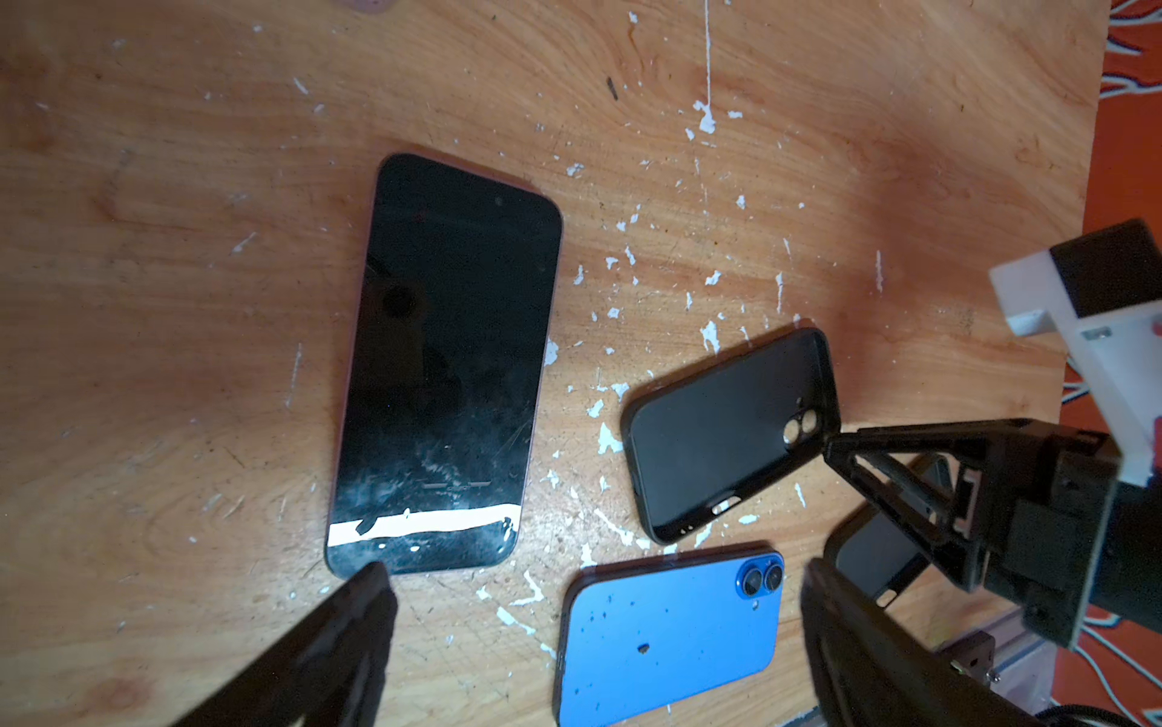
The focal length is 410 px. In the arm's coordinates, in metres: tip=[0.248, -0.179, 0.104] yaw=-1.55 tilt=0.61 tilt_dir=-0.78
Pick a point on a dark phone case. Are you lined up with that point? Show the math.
Dark phone case: at (708, 450)
Spot straight below the gripper: (494, 470)
Error right in the picture ≈ 0.119 m
Error up in the picture ≈ -0.007 m, after correcting for the viewing angle (in raw pixels, the point is above the landing spot)
Picture right, in the arm's axes = (cos(yaw), sin(yaw)) = (cos(-1.55), sin(-1.55)) = (0.021, -1.000)
Picture up, in the arm's axes = (-sin(yaw), cos(yaw)) = (1.000, 0.021)
Move = error right × picture right + error up × picture up = 0.119 × (0.021, -1.000) + (-0.007) × (1.000, 0.021) = (-0.005, -0.119) m
Target = tip + move = (0.248, -0.179) + (-0.005, -0.119) = (0.243, -0.298) m
Length of the move = √((-0.005)² + (-0.119)²) = 0.119 m
Lined up (within 0.02 m)? 0.119 ≥ 0.02, so no
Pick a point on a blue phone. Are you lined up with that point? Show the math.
Blue phone: at (672, 624)
Spot straight below the gripper: (494, 470)
Error right in the picture ≈ 0.094 m
Error up in the picture ≈ -0.093 m
Picture right, in the arm's axes = (cos(yaw), sin(yaw)) = (cos(-1.55), sin(-1.55)) = (0.021, -1.000)
Picture up, in the arm's axes = (-sin(yaw), cos(yaw)) = (1.000, 0.021)
Move = error right × picture right + error up × picture up = 0.094 × (0.021, -1.000) + (-0.093) × (1.000, 0.021) = (-0.091, -0.096) m
Target = tip + move = (0.248, -0.179) + (-0.091, -0.096) = (0.157, -0.275) m
Length of the move = √((-0.091)² + (-0.096)²) = 0.132 m
Lined up (within 0.02 m)? 0.132 ≥ 0.02, so no
